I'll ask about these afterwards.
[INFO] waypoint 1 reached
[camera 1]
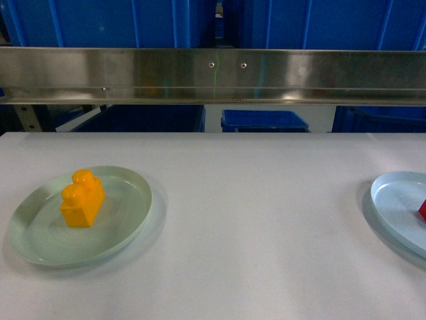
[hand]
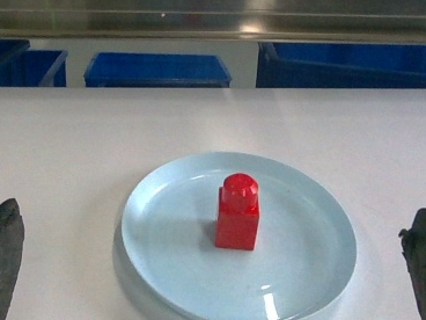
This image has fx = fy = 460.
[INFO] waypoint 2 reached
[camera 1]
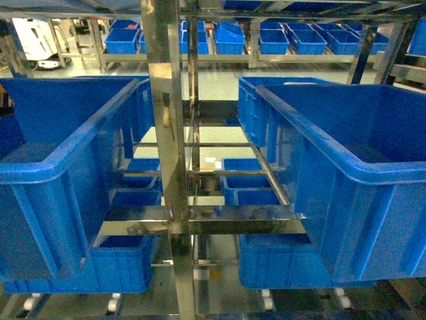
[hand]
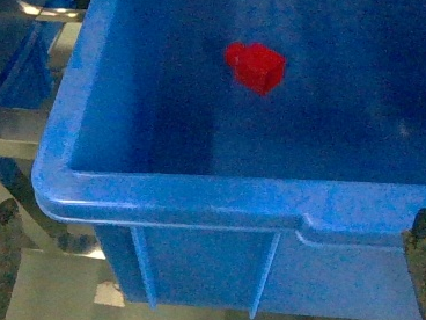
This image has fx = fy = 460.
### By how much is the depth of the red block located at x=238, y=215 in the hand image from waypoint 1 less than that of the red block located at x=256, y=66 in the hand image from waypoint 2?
104 millimeters

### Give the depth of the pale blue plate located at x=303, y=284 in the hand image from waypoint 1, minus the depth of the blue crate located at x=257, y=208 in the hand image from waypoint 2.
149 millimeters

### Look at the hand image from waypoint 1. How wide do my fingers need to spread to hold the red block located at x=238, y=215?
31 millimeters

